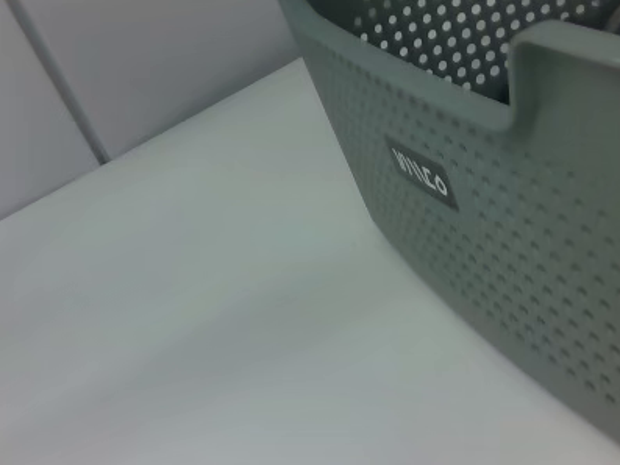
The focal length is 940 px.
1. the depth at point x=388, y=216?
19.2 inches
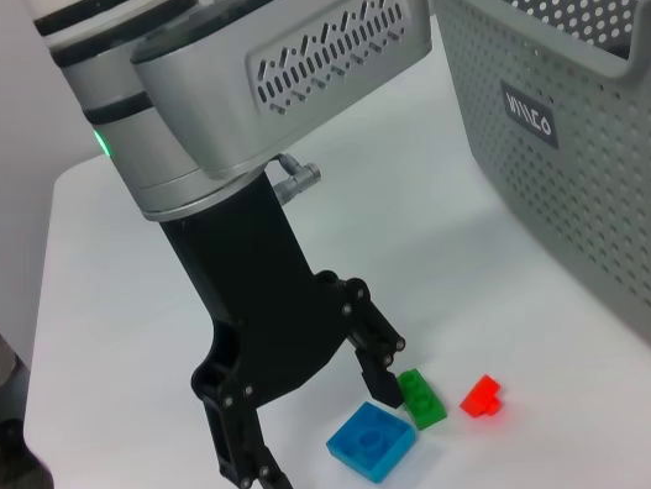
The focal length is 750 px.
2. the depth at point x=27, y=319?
34.6 inches
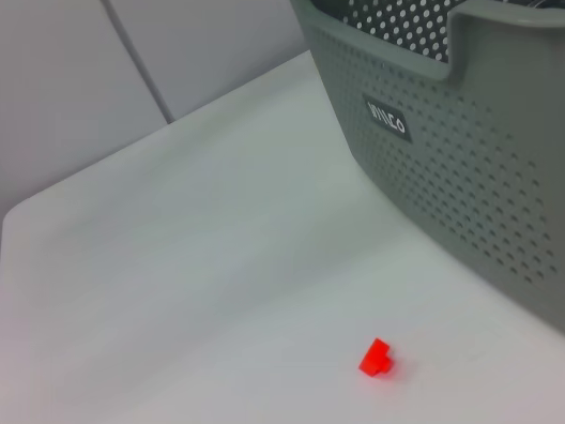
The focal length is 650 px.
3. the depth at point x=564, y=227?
11.1 inches
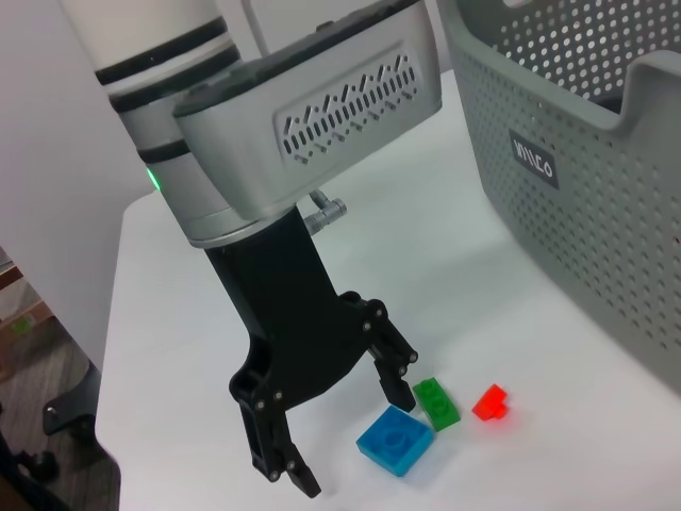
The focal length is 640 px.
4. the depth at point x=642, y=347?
13.7 inches
